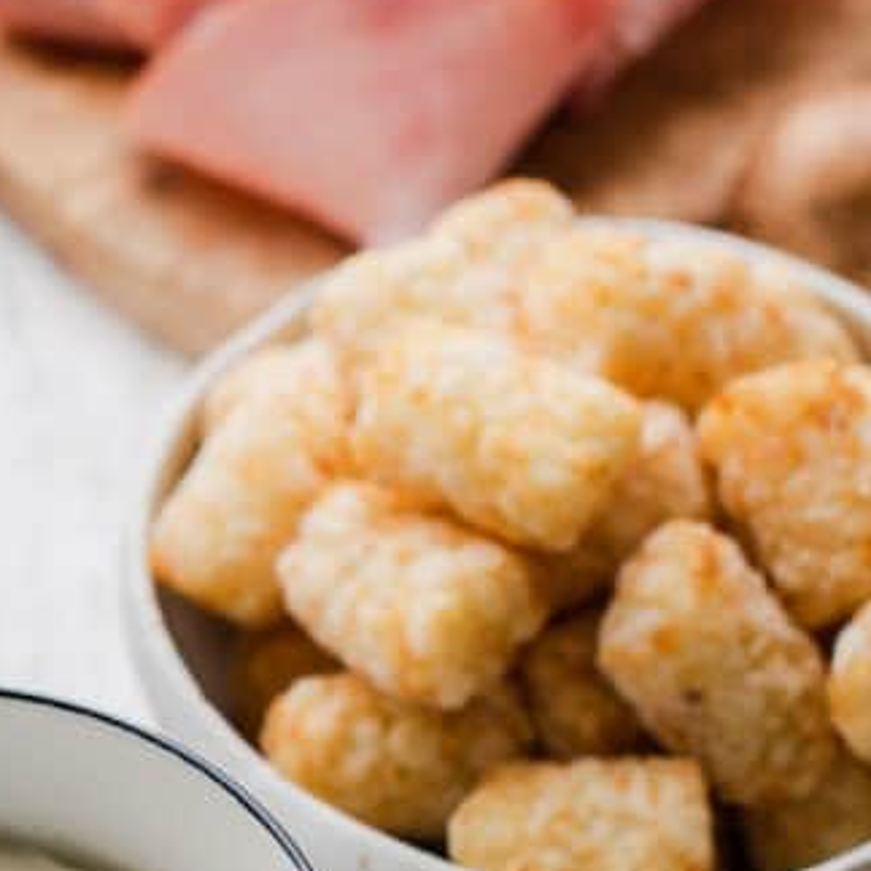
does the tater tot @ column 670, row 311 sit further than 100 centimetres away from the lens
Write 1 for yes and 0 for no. 0
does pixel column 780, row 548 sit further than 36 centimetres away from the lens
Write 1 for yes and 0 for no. 1
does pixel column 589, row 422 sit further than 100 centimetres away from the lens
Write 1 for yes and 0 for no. 0
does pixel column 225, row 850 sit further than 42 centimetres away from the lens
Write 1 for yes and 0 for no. 1
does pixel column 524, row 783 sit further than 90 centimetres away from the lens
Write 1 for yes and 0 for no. 0
